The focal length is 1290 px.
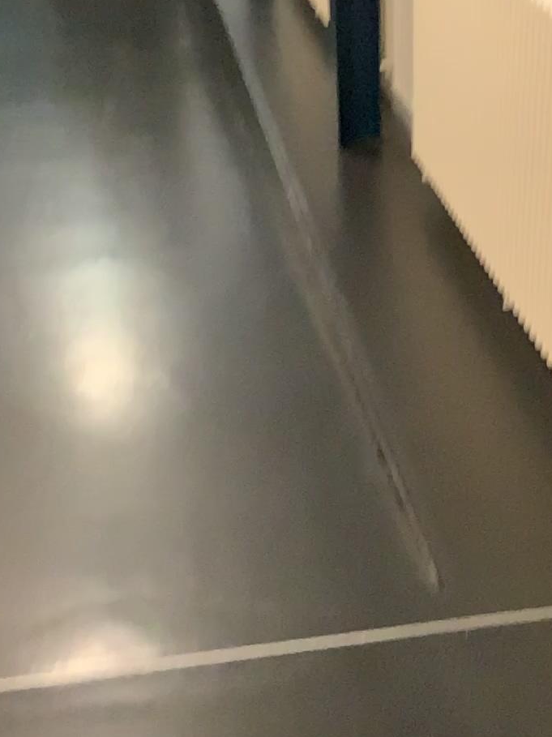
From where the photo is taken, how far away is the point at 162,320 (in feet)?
12.4

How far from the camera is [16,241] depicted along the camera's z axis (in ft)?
14.8

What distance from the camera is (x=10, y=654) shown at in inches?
90.9

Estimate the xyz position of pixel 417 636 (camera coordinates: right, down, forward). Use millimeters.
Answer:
(251, 476, 2269)

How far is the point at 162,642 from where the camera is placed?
7.58 ft

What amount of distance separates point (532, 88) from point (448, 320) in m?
0.77

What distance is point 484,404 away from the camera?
2.97m

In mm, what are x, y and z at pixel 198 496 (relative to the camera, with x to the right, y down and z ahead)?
(-164, 275, 2787)

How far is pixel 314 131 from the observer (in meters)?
4.72

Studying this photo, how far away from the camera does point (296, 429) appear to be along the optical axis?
306 centimetres

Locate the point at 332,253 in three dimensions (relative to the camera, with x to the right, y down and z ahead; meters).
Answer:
(0.17, -0.34, 3.85)

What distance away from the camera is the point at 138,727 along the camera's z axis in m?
2.11

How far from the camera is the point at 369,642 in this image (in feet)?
7.43
